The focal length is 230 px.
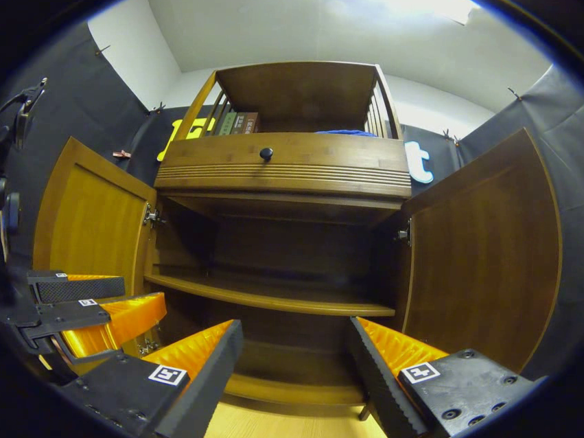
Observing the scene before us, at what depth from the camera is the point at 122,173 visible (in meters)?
0.258

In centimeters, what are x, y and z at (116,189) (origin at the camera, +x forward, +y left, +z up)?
(25.5, 27.1, 5.3)

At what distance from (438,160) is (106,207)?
1.160 meters

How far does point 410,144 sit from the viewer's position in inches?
33.33

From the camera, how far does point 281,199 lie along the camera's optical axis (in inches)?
14.26

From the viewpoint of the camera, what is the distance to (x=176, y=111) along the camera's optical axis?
76.1 cm

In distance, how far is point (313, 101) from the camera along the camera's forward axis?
0.634 metres

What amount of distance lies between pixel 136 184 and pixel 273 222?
15.24 inches

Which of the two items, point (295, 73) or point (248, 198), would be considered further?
point (295, 73)

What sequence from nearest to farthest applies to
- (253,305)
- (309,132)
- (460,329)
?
1. (460,329)
2. (253,305)
3. (309,132)

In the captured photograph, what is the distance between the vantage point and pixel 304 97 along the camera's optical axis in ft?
2.043

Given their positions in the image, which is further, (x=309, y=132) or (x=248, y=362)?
(x=309, y=132)

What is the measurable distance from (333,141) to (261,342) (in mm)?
671

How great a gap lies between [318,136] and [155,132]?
2.480 ft

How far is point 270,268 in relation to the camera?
58.3 cm

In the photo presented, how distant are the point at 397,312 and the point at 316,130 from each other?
691 millimetres

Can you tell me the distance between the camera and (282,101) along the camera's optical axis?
0.650 meters

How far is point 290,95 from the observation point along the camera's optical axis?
0.613 meters

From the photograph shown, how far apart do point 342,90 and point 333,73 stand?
0.258 feet

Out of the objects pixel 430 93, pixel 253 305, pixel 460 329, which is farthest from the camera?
pixel 430 93

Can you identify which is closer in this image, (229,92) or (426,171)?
(229,92)

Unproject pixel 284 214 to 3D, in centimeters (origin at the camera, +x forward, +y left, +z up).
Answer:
(51.4, 1.8, 1.2)

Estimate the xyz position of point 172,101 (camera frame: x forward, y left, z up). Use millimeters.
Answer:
(955, 690, 769)
